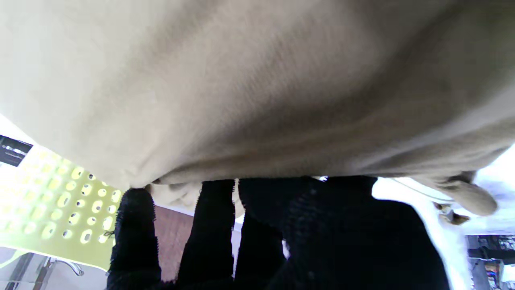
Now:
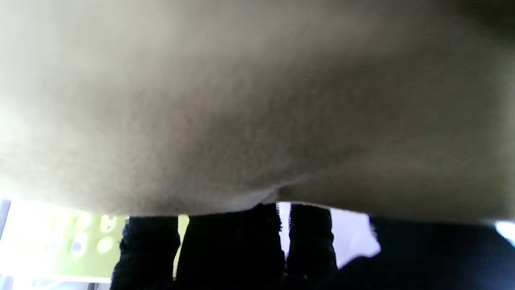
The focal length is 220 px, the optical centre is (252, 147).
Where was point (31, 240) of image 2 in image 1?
[12, 220]
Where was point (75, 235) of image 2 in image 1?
[47, 223]
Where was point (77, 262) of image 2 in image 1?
[44, 241]
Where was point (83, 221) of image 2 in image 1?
[55, 214]
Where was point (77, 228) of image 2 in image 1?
[50, 218]
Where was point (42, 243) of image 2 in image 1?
[20, 224]
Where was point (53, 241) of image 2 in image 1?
[29, 224]
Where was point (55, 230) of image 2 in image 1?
[32, 217]
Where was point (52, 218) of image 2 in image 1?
[32, 208]
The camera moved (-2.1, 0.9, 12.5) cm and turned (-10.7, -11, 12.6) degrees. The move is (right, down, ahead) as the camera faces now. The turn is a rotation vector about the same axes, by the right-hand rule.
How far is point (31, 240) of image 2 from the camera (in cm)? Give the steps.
Match in image 1: (12, 220)
Lens distortion: too large to triangulate
Depth by eye: about 16.6 cm
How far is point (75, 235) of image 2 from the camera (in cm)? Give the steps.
Match in image 1: (47, 223)
Lens distortion: small
With the camera's turn undone = (47, 223) rotated by (10.7, 11, -12.6) degrees = (135, 203)
Parallax in x = 135 - 75 = 60 px
Pixels from centre = 135 - 252 = -117 px
Depth = (focal length * move right - pixels from centre * move ahead) / parallax = (220 * (-2.1) - (-117) * 12.5) / 60 = (-462 - (-1462.5)) / 60 = 1000.5 / 60 = 16.7 cm
